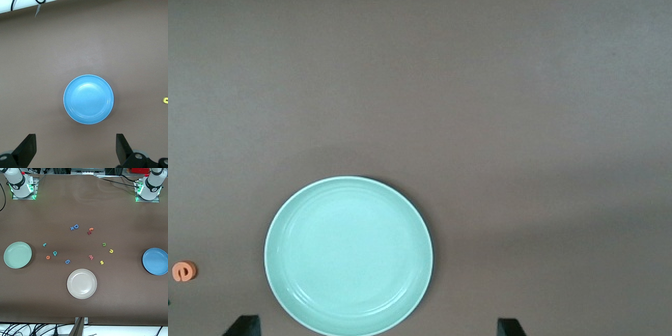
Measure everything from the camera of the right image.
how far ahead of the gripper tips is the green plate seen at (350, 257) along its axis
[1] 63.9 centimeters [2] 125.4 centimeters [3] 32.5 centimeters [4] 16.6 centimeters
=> [3]
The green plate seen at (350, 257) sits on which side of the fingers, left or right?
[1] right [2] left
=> [2]
